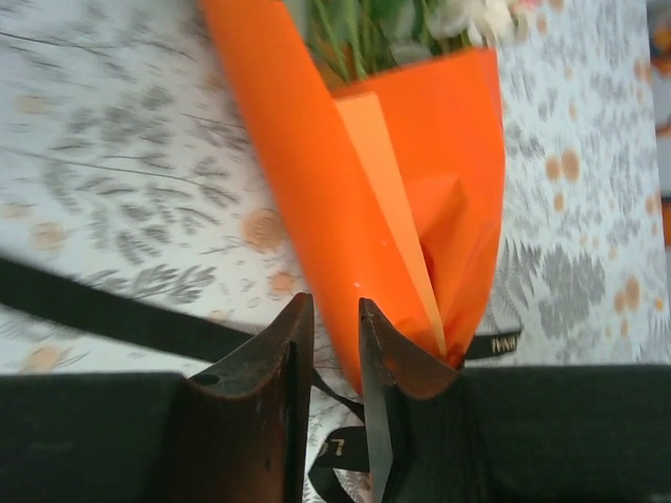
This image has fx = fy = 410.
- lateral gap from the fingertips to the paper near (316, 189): 0.4 in left
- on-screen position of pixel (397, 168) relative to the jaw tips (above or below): above
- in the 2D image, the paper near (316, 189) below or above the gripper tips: above
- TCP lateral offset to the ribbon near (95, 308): 5.1 in left
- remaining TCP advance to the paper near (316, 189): 3.5 in
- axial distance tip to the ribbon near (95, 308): 1.4 in
